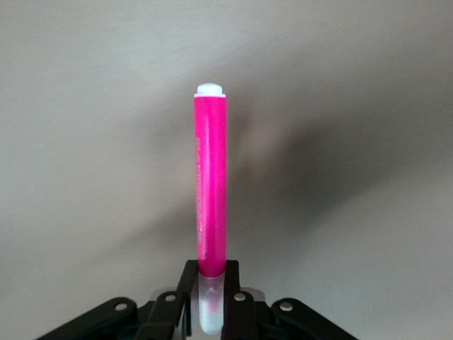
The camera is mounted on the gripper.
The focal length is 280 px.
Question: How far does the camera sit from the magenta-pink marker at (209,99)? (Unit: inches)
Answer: Approx. 4.7in

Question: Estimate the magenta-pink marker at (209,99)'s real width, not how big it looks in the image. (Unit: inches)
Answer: Approx. 0.6in

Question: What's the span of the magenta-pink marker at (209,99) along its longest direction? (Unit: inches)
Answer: Approx. 3.8in

